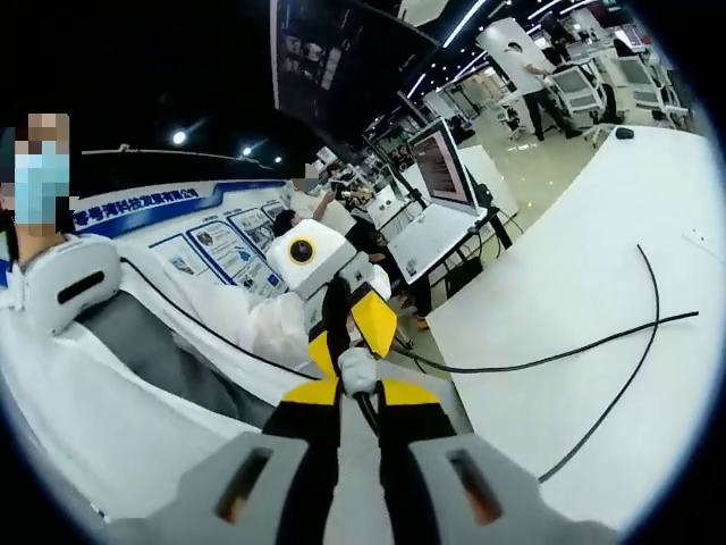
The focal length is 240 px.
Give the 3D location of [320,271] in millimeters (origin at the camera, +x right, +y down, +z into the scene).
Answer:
(-43, -2, 237)

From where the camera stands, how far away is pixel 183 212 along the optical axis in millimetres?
1741

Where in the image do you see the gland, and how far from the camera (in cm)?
[357,368], 11.9 cm

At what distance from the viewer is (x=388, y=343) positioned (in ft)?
0.444

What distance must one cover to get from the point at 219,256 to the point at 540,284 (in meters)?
2.230

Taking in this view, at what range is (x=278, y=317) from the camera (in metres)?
0.337

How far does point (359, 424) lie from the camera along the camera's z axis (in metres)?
0.278

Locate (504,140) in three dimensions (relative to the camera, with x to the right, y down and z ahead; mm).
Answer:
(2952, -2783, 3776)

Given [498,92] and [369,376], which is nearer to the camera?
[369,376]

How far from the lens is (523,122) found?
2.771 metres

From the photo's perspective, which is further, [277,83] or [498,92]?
[498,92]

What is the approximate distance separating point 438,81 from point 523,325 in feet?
19.910

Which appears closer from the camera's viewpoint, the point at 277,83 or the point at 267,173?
the point at 277,83

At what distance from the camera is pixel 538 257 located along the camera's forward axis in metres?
0.460

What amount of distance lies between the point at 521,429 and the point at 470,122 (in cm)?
600.7

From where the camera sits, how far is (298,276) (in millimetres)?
235

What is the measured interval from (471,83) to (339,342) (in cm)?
609.4

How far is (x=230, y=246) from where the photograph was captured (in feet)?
6.830
